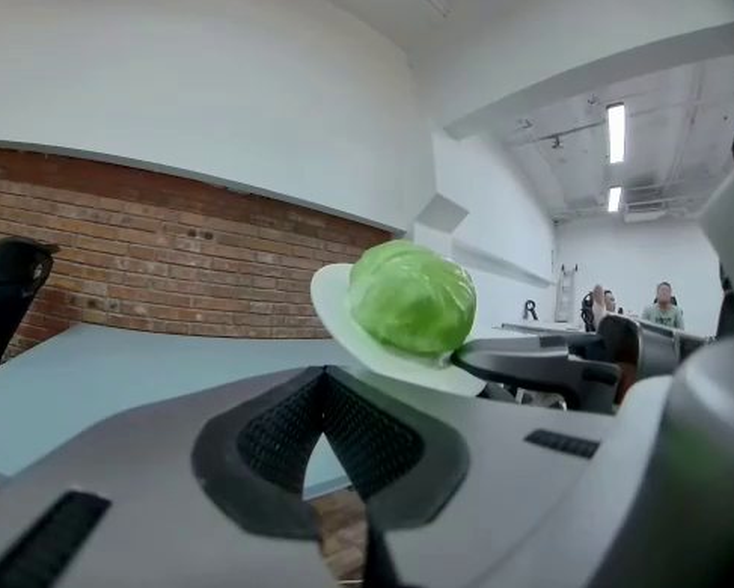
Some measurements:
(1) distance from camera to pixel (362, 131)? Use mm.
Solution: About 1065 millimeters
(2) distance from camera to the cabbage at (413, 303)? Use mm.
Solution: About 146 millimeters
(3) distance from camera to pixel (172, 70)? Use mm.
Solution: About 430 millimeters
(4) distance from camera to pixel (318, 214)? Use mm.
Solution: About 1096 millimeters
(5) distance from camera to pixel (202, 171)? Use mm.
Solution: About 615 millimeters
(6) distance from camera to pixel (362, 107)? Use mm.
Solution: About 1054 millimeters
